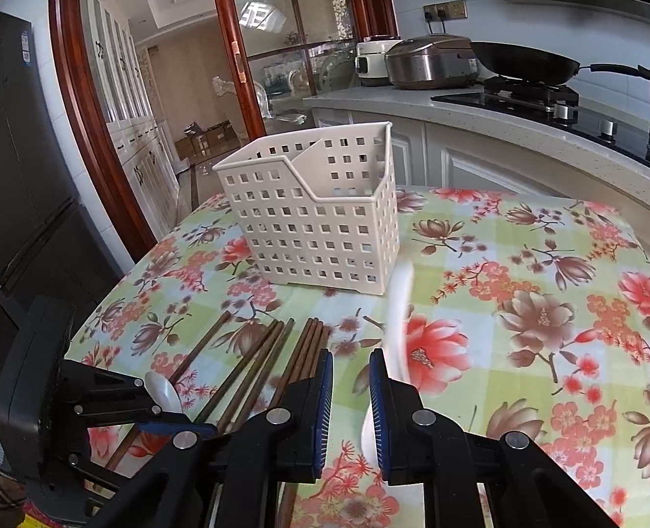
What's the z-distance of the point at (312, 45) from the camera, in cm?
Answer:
126.6 cm.
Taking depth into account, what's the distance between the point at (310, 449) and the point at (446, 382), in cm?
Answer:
17.1 cm.
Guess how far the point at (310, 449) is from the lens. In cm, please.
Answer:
6.7 cm.
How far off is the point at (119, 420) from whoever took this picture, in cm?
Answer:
15.3 cm.
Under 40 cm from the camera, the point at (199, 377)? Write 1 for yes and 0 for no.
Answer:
1
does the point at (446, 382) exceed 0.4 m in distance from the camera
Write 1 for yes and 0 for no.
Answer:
0
